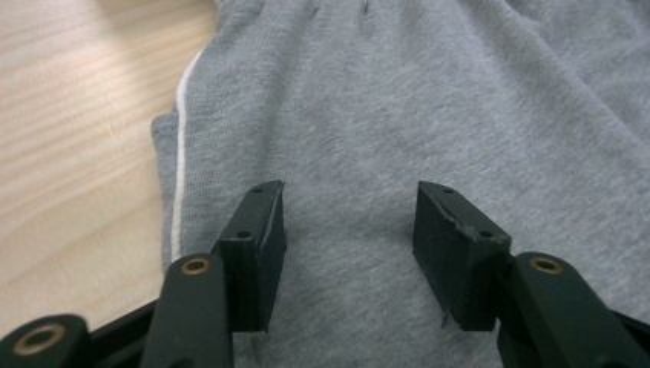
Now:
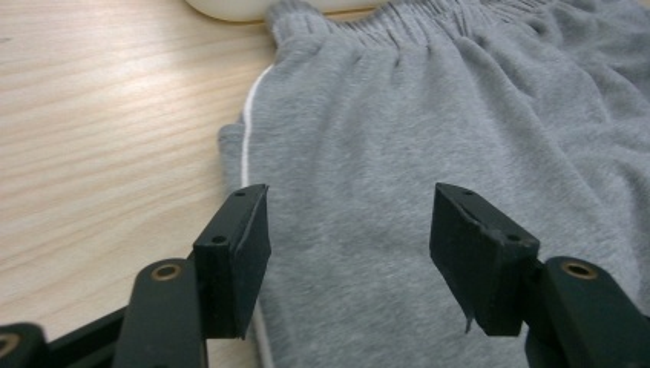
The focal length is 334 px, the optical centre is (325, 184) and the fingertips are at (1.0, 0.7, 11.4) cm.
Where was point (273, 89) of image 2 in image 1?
[211, 64]
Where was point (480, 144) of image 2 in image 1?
[476, 91]
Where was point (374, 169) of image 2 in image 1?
[346, 141]
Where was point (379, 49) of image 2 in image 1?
out of view
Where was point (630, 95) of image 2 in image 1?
out of view
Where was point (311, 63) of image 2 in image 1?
[255, 25]
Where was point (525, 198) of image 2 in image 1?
[539, 149]
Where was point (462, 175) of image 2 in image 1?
[455, 133]
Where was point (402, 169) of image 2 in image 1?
[380, 136]
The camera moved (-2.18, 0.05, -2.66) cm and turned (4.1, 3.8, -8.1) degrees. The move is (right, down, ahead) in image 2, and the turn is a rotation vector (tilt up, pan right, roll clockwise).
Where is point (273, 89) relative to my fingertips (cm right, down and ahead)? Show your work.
In image 1: (211, 64)
Lens distortion: small
Corrected for the turn = (211, 64) rotated by (-4.1, -3.8, 8.1) degrees = (205, 72)
Disparity in x = 205 - 273 = -68 px
Pixels from centre = 205 - 325 = -120 px
Depth = (focal length * move right - pixels from centre * move ahead) / disparity = (334 * (-2.18) - (-120) * (-2.66)) / (-68) = (-728.12 - 319.2) / (-68) = -1047.32 / (-68) = 15.4 cm
Right of the camera = (x - centre x) * depth / focal length = (273 - 325) * 15.4 / 334 = -2.4 cm
Down from the camera = (y - centre y) * depth / focal length = (89 - 184) * 15.4 / 334 = -4.4 cm
From the fingertips = (right, down, depth) - fingertips = (-2.4, -4.4, 15.4) - (1.0, 0.7, 11.4) = (-3.4, -5.1, 4.0) cm
Between the fingers? no
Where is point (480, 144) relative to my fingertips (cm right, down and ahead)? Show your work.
In image 1: (476, 91)
Lens distortion: small
Corrected for the turn = (476, 91) rotated by (-4.1, -3.8, 8.1) degrees = (457, 138)
Disparity in x = 457 - 480 = -23 px
Pixels from centre = 457 - 325 = 132 px
Depth = (focal length * move right - pixels from centre * move ahead) / disparity = (334 * (-2.18) - 132 * (-2.66)) / (-23) = (-728.12 - (-351.12)) / (-23) = -377 / (-23) = 16.4 cm
Right of the camera = (x - centre x) * depth / focal length = (480 - 325) * 16.4 / 334 = 7.6 cm
Down from the camera = (y - centre y) * depth / focal length = (144 - 184) * 16.4 / 334 = -2.0 cm
From the fingertips = (right, down, depth) - fingertips = (7.6, -2.0, 16.4) - (1.0, 0.7, 11.4) = (6.6, -2.7, 5.0) cm
Between the fingers? no
